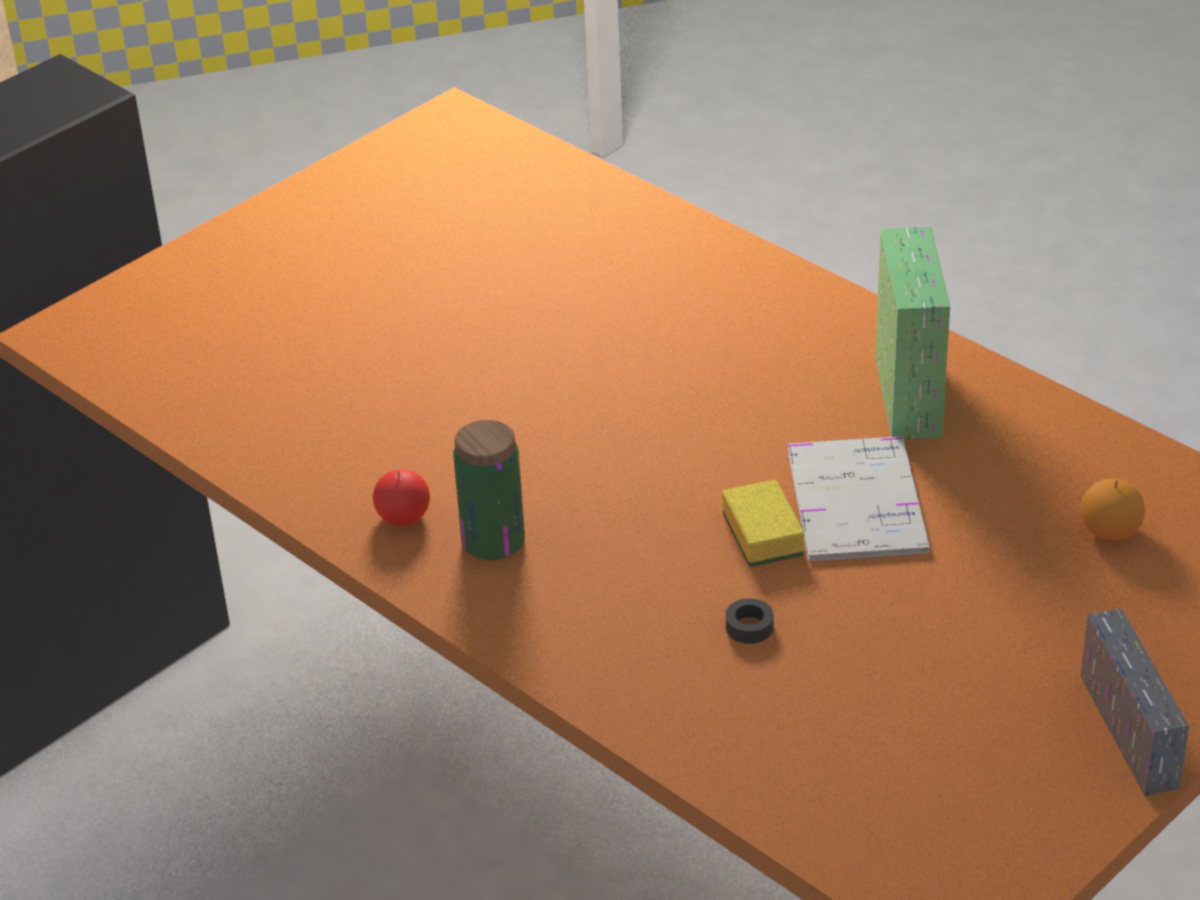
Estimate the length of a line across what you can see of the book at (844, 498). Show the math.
Physical size ≈ 13.7 cm
Edge pixels: (797, 502), (916, 494)
Apparent size = √((916 − 797)² + (502 − 494)²) = 119 px
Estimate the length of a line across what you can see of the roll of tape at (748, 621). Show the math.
Physical size ≈ 5.2 cm
Edge pixels: (725, 621), (773, 621)
Apparent size = 773 − 725 = 48 px
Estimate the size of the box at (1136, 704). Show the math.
Physical size ≈ 19.8 cm
Edge pixels: (1088, 614), (1179, 785)
Apparent size = √((1179 − 1088)² + (785 − 614)²) = 194 px
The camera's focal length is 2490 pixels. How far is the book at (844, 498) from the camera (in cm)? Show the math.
Distance from the camera = focal length × physical size ÷ apparent size = 2490 × 13.7 ÷ 119 = 286.7 cm
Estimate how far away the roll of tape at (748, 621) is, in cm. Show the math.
Distance from the camera = focal length × physical size ÷ apparent size = 2490 × 5.2 ÷ 48 = 269.8 cm
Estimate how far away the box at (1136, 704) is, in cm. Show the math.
Distance from the camera = focal length × physical size ÷ apparent size = 2490 × 19.8 ÷ 194 = 254.1 cm
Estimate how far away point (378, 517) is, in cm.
288.2
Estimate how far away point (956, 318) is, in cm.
459.6
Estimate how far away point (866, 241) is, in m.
4.801
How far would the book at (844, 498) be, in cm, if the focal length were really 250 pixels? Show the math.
Distance from the camera = focal length × physical size ÷ apparent size = 250 × 13.7 ÷ 119 = 28.8 cm
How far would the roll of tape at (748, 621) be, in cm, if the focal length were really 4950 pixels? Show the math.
Distance from the camera = focal length × physical size ÷ apparent size = 4950 × 5.2 ÷ 48 = 536.2 cm
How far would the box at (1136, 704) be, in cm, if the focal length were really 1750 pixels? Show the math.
Distance from the camera = focal length × physical size ÷ apparent size = 1750 × 19.8 ÷ 194 = 178.6 cm
